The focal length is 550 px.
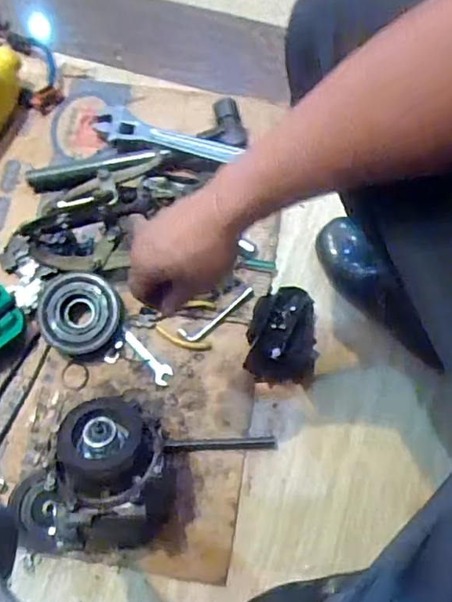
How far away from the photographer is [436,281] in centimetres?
41.4

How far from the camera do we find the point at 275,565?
68.0 cm

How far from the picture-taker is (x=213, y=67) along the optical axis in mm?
952

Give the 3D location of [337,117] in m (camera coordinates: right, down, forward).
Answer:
(0.076, -0.125, 0.381)

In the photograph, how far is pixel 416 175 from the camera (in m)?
0.388

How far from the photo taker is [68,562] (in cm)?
69.6

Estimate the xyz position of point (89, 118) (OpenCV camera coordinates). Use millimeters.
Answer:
(-209, -278, 848)

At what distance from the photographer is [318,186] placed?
403mm

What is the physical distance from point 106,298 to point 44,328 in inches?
3.56

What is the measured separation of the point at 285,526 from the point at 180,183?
1.640 ft

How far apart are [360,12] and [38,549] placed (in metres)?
0.682

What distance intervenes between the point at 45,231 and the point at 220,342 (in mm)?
293

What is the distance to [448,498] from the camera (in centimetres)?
39.3

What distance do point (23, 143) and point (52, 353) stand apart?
332mm

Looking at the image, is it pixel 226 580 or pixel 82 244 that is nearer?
pixel 226 580

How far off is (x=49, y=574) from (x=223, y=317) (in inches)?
15.94

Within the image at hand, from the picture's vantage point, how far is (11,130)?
2.761ft

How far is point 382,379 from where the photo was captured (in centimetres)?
76.5

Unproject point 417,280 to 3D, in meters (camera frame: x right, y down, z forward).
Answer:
(0.144, -0.015, 0.420)

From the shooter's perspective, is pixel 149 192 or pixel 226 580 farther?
pixel 149 192

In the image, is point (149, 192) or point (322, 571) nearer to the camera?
point (322, 571)
